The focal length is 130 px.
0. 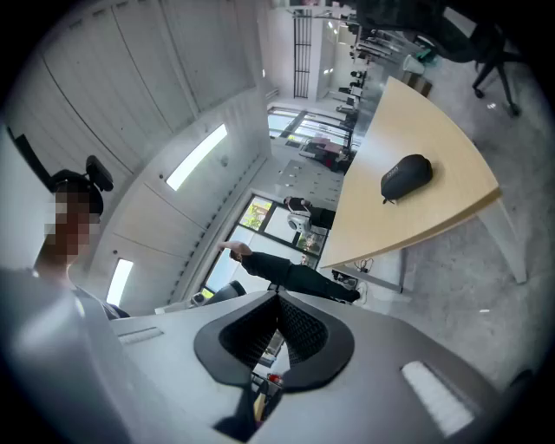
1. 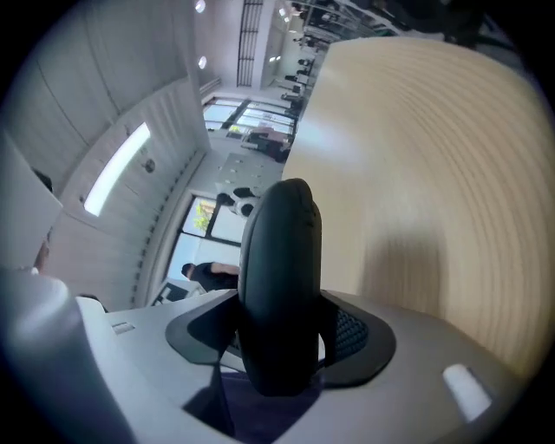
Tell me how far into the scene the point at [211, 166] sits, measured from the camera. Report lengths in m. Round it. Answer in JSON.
{"answer_m": 2.6}
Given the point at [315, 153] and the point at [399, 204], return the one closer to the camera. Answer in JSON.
{"answer": "point at [399, 204]"}
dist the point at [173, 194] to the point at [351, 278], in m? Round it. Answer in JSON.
{"answer_m": 3.1}
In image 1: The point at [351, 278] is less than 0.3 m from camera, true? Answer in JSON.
{"answer": true}
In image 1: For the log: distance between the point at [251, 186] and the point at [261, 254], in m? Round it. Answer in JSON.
{"answer_m": 2.3}
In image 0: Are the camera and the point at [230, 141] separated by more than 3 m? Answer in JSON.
{"answer": false}
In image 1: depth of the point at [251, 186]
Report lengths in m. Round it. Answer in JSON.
{"answer_m": 2.3}
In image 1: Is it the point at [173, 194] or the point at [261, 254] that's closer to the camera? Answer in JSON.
{"answer": "point at [261, 254]"}
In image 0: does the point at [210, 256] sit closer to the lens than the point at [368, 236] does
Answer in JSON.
{"answer": false}
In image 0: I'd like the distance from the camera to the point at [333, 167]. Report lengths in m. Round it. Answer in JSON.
{"answer_m": 2.9}
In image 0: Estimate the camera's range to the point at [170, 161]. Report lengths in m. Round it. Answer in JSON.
{"answer_m": 1.3}
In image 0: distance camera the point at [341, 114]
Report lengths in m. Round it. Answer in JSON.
{"answer_m": 4.2}
